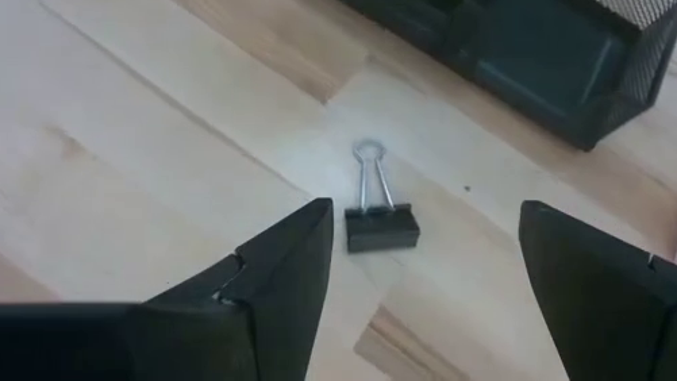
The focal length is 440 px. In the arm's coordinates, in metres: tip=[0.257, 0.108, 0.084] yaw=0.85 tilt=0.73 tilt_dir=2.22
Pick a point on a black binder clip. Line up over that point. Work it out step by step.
Black binder clip: pixel (383, 220)
Spot straight below the gripper: (369, 256)
Error right in the image ≈ 0.006 m
Error up in the image ≈ 0.016 m
Image right, in the arm's axes = (cos(yaw), sin(yaw)) = (cos(0.85), sin(0.85)) = (0.660, 0.751)
Image up, in the arm's axes = (-sin(yaw), cos(yaw)) = (-0.751, 0.660)
Move = error right · image right + error up · image up = 0.006 · (0.660, 0.751) + 0.016 · (-0.751, 0.660) = (-0.008, 0.015) m
New position = tip + move = (0.257, 0.108) + (-0.008, 0.015) = (0.249, 0.123) m
Distance to move = √((-0.008)² + 0.015²) = 0.017 m
Lined up before the move (within 0.02 m)? 0.017 < 0.02, so yes
